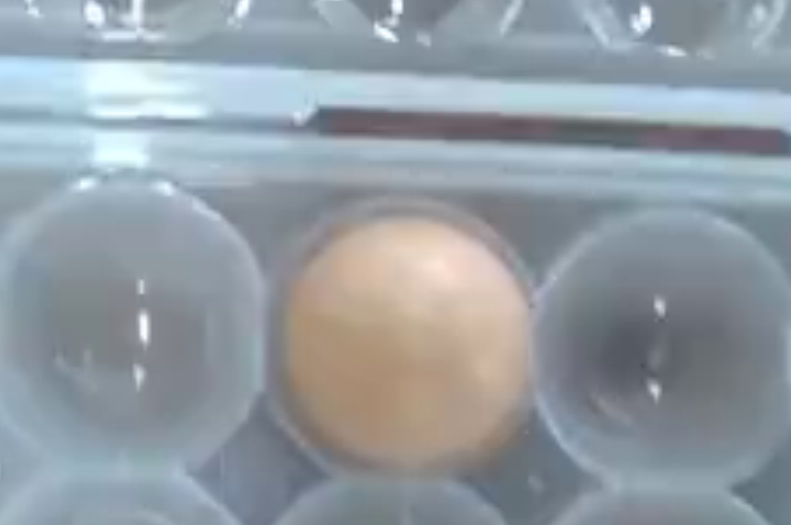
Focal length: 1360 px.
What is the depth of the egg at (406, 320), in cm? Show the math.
Real size ~ 4.3 cm
Opposite edges: (406, 215), (406, 470)
Size in pixels = 470 - 215 = 255 px
Depth = focal length * real size / size in pixels = 1360 * 4.3 / 255 = 22.9 cm
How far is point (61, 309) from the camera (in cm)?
23.7
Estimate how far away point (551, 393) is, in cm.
23.9
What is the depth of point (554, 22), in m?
0.24
